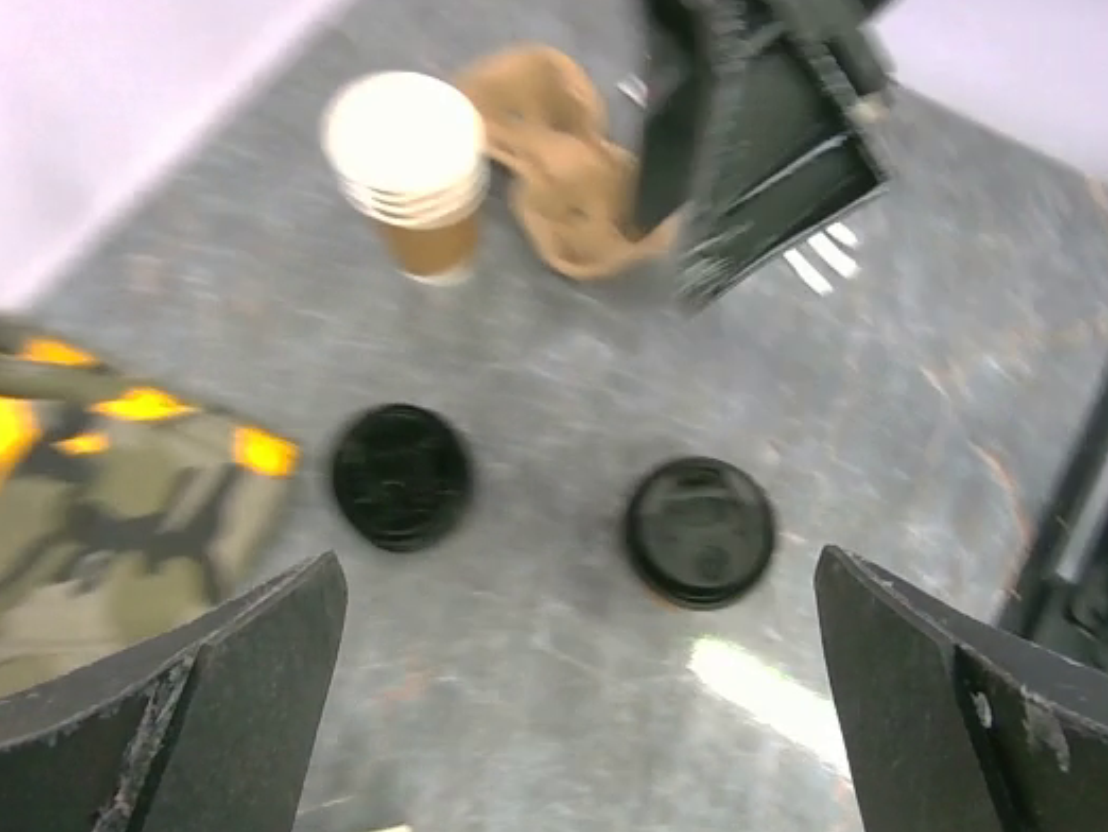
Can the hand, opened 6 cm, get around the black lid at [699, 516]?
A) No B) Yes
A

